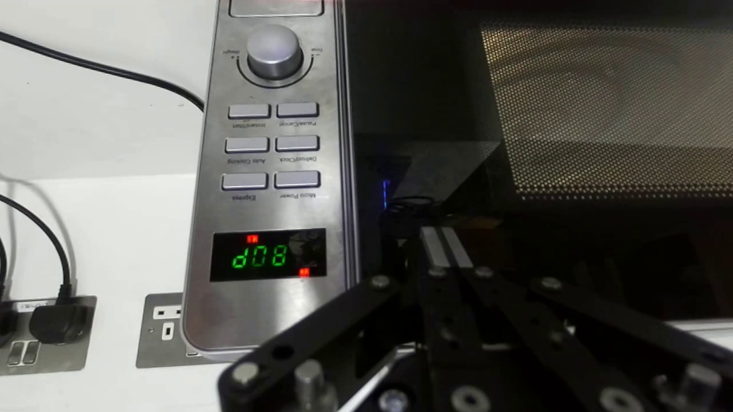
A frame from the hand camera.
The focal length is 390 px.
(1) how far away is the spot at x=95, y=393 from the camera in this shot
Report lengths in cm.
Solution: About 44.6 centimetres
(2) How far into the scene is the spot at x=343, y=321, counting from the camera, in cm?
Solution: About 10.2 centimetres
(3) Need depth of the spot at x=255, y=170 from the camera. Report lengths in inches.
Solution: About 8.1 inches
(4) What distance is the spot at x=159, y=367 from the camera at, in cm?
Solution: About 45.6 centimetres
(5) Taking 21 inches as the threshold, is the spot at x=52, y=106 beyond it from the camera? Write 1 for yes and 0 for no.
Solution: 0
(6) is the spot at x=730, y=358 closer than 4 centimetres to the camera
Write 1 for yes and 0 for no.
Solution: 0
